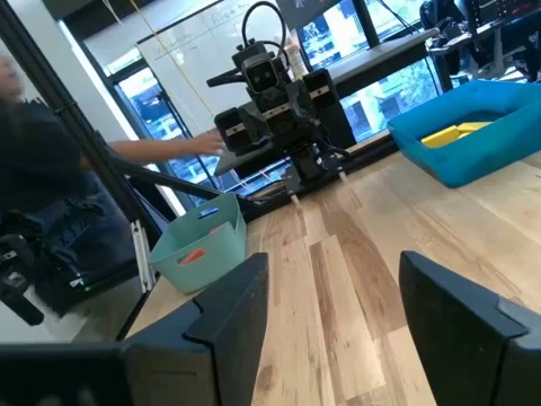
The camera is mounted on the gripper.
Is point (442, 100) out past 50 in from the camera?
nope
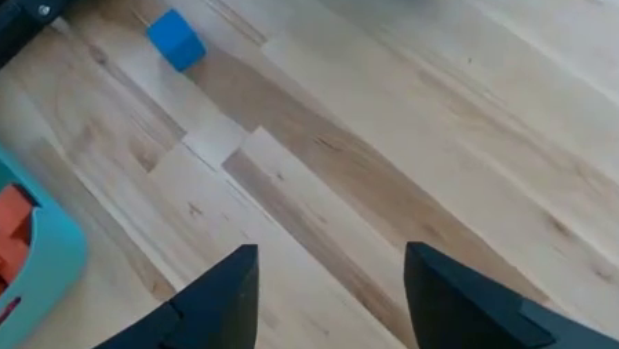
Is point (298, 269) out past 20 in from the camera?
nope
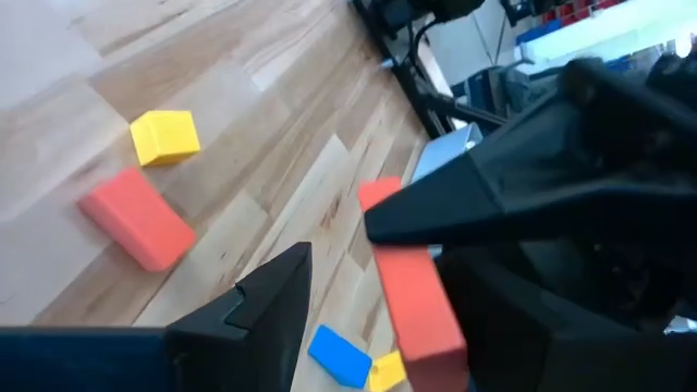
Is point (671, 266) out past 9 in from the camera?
nope
